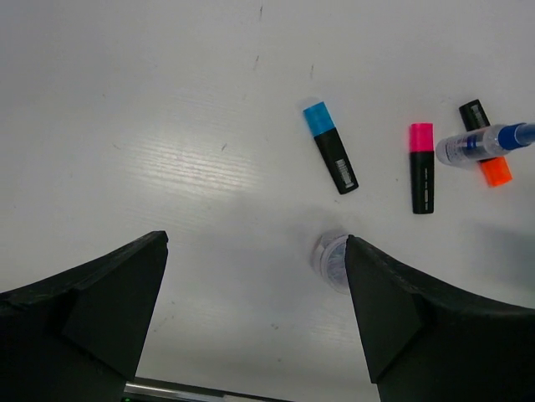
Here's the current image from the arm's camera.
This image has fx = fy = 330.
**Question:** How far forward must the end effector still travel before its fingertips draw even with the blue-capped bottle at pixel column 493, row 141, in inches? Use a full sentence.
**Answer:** Depth-wise, along the approach, the blue-capped bottle at pixel column 493, row 141 lies in front of the fingers by 6.3in.

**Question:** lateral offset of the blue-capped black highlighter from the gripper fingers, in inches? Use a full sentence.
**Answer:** I need to move sideways to line up with the blue-capped black highlighter, and the move is 2.7in right.

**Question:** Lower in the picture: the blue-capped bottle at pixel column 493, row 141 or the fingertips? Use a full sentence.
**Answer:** In the picture, the fingertips appear lower than the blue-capped bottle at pixel column 493, row 141.

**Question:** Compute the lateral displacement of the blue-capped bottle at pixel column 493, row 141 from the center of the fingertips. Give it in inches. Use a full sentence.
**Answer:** The off-center distance of the blue-capped bottle at pixel column 493, row 141 from the gripper centerline is 8.6in right.

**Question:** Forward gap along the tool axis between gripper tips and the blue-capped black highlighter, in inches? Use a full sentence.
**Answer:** Along the tool axis, the blue-capped black highlighter sits beyond the tool tip by 8.1in.

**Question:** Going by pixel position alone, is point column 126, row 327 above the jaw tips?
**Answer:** No.

